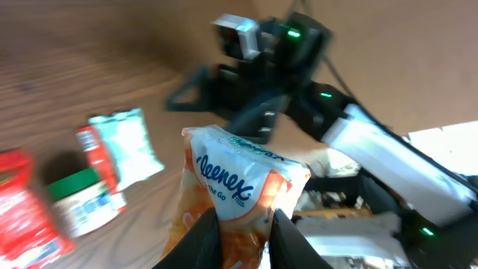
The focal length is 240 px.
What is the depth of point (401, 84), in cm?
76.5
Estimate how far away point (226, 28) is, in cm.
25.8
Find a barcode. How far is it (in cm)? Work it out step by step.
Location: (85, 135)
Edge pixels: (82, 131), (91, 149)
Span in pixels = √((91 - 82)² + (149 - 131)²) = 20 px
Real span ≈ 3.3 cm
Depth = focal length × real span / span in pixels = 240 × 3.3 / 20 = 39.6 cm
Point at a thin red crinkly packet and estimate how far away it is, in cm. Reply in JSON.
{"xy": [33, 245], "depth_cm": 30.9}
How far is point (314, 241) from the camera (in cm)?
43.1
